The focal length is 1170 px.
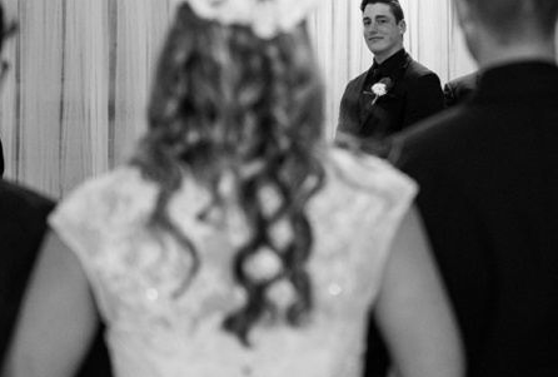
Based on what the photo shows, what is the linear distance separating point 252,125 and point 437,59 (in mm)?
6294

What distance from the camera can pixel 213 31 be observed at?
1.58 meters

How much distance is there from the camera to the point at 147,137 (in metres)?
1.60

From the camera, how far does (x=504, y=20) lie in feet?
6.27

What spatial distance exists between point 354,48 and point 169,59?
6196 millimetres

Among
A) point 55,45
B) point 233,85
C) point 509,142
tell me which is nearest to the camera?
point 233,85

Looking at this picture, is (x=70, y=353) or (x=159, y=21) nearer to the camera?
(x=70, y=353)

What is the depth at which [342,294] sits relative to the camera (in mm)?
1660

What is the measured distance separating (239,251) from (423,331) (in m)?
0.30

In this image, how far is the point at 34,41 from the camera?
24.9 ft

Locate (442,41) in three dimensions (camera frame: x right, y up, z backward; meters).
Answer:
(1.08, 0.97, -7.73)

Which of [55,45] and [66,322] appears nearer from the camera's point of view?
[66,322]

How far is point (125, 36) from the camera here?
7669mm

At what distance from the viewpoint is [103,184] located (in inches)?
64.2

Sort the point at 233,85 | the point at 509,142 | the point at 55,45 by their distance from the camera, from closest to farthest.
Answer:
the point at 233,85, the point at 509,142, the point at 55,45

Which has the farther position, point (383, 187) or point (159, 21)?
point (159, 21)

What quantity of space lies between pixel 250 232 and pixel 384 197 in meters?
0.20

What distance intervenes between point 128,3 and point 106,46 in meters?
0.32

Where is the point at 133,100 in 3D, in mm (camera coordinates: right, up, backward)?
(-969, 582, -7751)

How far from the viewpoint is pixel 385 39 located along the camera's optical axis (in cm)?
676

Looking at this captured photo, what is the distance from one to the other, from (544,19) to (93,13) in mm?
6006

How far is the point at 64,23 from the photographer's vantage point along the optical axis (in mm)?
7639

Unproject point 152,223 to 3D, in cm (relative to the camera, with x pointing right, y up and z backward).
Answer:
(-17, -5, -159)
